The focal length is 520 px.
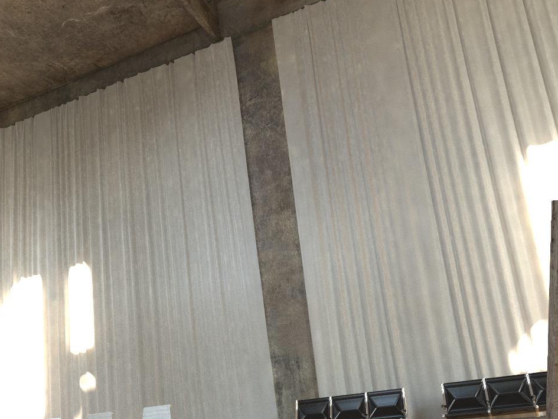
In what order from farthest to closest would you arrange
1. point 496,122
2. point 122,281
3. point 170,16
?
point 170,16, point 122,281, point 496,122

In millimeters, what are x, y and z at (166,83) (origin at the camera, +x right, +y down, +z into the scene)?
(-2569, -2848, 12323)

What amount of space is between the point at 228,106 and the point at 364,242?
14.2 ft

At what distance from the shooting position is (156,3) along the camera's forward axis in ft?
38.5

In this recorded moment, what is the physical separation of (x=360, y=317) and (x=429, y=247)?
67.6 inches

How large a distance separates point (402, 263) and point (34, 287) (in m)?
8.70

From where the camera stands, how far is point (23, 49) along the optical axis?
12503 mm

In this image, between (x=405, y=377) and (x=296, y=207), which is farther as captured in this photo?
(x=296, y=207)

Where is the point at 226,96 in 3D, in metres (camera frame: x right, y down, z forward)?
(-1.14, -2.42, 11.59)

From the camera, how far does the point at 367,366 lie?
8.88m

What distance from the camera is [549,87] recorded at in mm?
8988

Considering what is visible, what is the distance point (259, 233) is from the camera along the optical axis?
1057cm

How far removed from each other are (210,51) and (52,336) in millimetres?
7397

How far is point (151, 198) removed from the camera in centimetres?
1173

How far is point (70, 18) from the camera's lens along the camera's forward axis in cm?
1181

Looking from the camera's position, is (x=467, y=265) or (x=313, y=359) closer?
(x=467, y=265)

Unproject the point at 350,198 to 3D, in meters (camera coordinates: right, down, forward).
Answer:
(1.33, -0.20, 9.80)

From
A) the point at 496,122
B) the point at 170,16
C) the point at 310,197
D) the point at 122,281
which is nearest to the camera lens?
the point at 496,122

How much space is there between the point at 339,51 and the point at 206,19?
3.08 m

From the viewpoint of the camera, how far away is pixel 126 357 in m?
10.8

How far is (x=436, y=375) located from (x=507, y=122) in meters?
4.46

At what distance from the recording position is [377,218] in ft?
31.2
